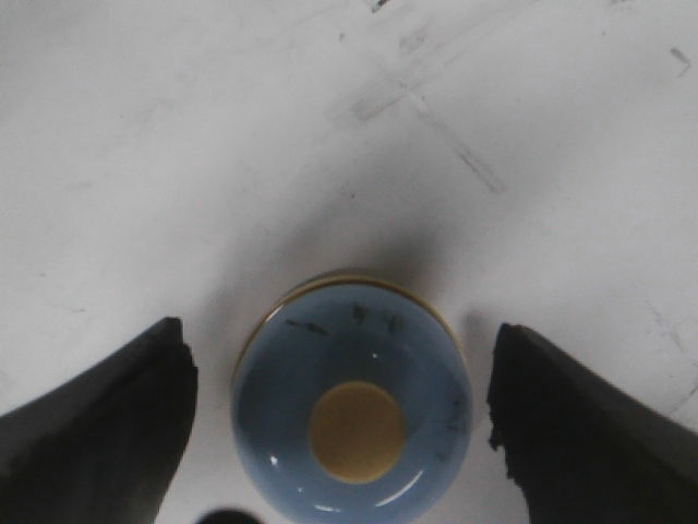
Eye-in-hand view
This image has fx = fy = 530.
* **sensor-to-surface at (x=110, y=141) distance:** 15.8cm
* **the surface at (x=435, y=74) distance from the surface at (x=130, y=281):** 10.9cm
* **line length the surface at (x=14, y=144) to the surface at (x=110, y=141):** 2.8cm
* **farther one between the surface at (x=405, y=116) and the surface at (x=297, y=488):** the surface at (x=405, y=116)
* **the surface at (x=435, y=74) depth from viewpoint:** 16.2cm
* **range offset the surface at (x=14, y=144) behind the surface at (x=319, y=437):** 4.8cm
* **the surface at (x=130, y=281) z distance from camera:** 15.5cm
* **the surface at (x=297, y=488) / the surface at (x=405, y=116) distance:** 10.4cm
